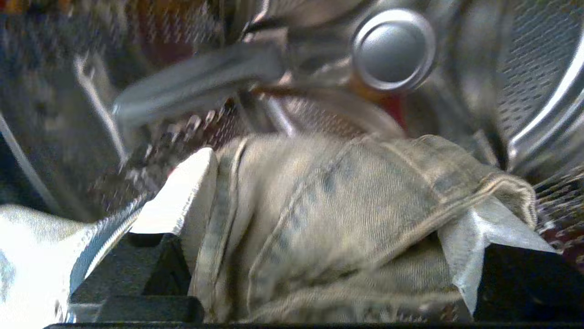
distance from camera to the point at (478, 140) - 17.7 in
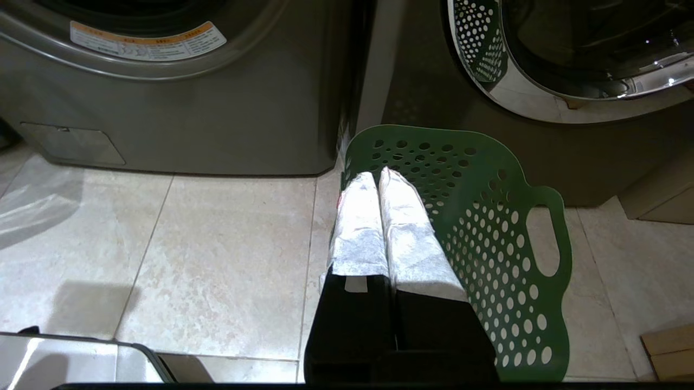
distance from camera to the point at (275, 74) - 23.4 in
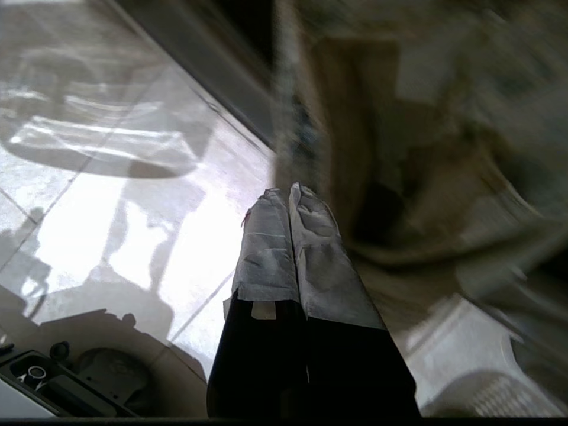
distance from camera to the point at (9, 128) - 27.2 in
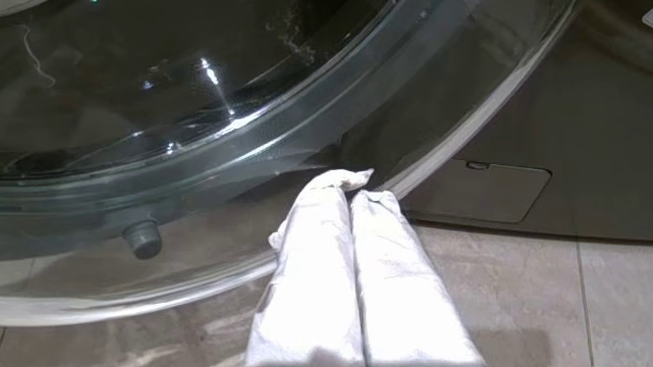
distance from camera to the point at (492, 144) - 27.6 in
